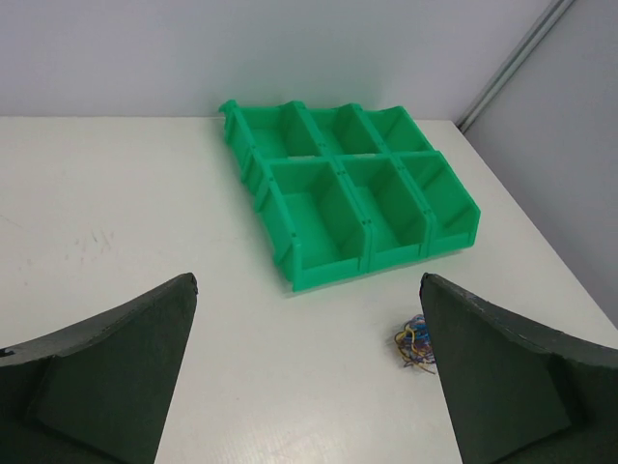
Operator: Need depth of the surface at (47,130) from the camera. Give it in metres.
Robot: 0.532
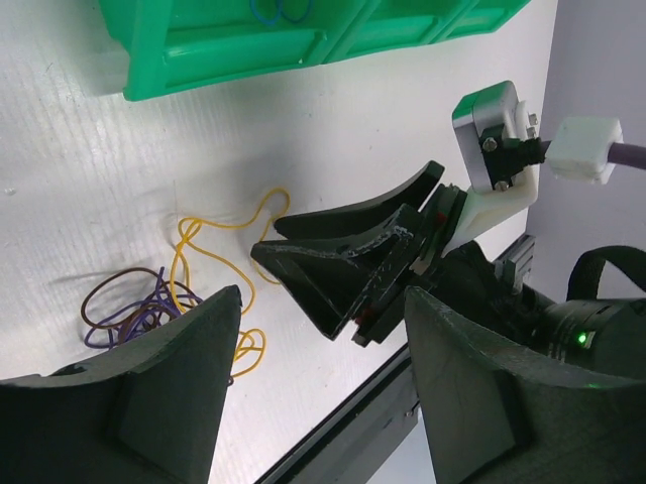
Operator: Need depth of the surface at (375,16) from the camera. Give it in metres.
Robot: 0.253
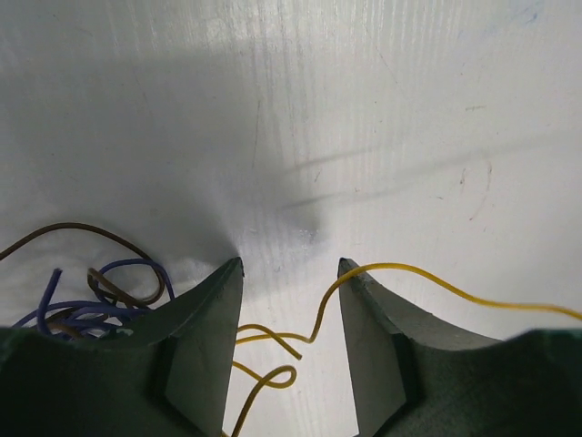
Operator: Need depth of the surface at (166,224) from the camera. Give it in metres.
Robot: 0.128
